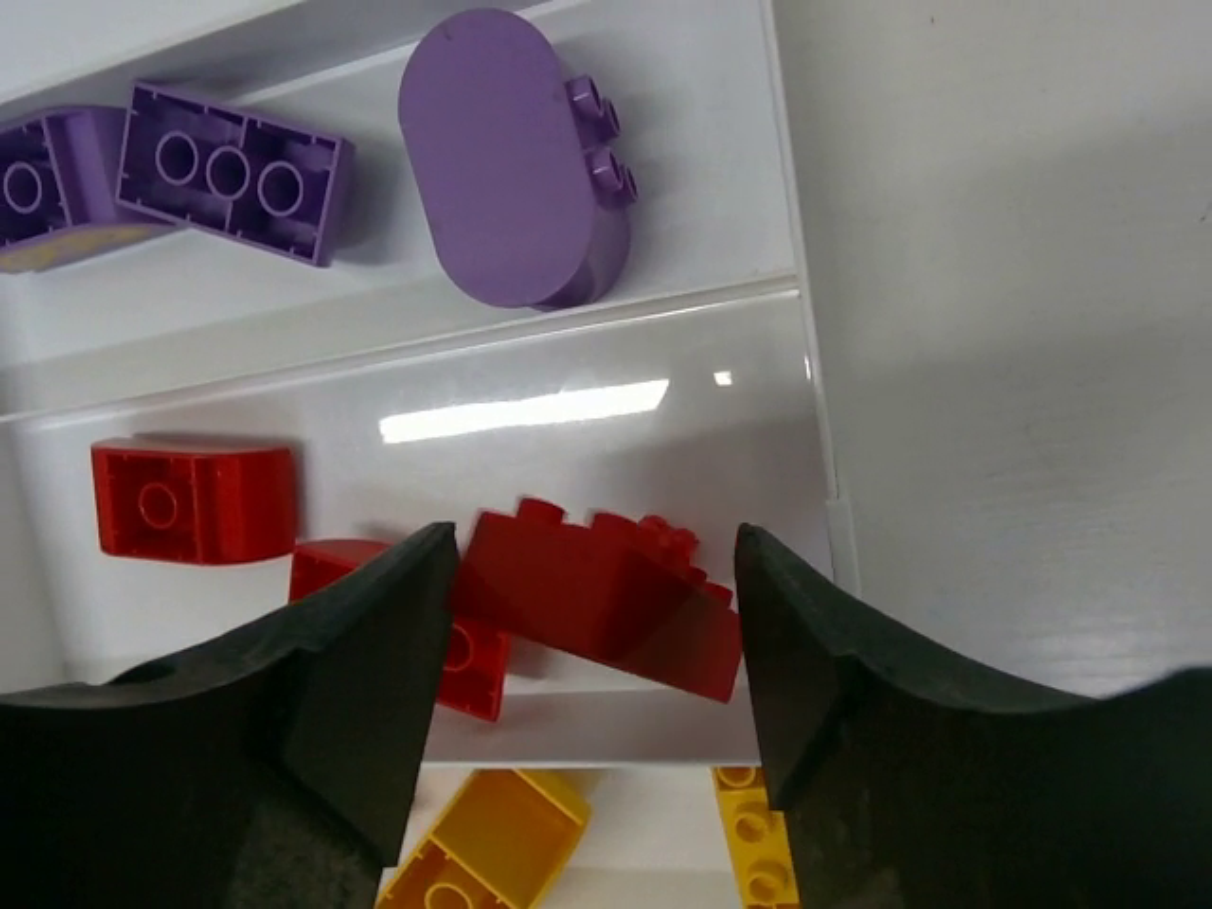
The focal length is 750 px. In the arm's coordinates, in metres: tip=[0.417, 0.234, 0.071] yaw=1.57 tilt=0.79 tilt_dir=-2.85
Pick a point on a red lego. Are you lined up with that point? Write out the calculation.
Red lego: at (606, 597)
Spot straight below the gripper: (593, 544)
Gap right in the image ≈ 0.008 m
Gap up in the image ≈ -0.005 m
Image right, in the arm's axes = (cos(yaw), sin(yaw)) = (cos(1.57), sin(1.57)) = (0.001, 1.000)
Image up, in the arm's axes = (-sin(yaw), cos(yaw)) = (-1.000, 0.001)
Move = gap right × image right + gap up × image up = 0.008 × (0.001, 1.000) + (-0.005) × (-1.000, 0.001) = (0.005, 0.008) m
Target = tip + move = (0.417, 0.234) + (0.005, 0.008) = (0.422, 0.242) m
Distance to move = √(0.005² + 0.008²) = 0.009 m
Lined up (within 0.02 m)? 0.009 < 0.02, so yes
